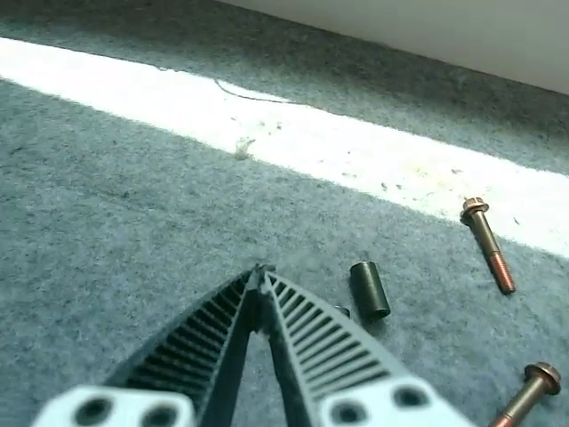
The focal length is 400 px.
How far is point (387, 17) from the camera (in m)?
0.436
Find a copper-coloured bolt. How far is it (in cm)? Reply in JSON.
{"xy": [473, 217], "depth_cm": 31.4}
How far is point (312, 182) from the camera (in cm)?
31.9
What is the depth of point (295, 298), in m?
0.114
